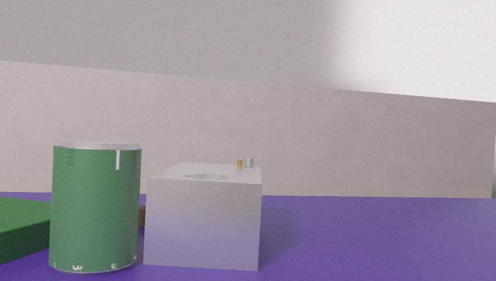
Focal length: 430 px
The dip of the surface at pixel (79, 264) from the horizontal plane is 90 degrees.
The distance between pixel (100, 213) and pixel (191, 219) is 80 millimeters.
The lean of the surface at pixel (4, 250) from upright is 0 degrees.
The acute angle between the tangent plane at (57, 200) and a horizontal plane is 90 degrees.
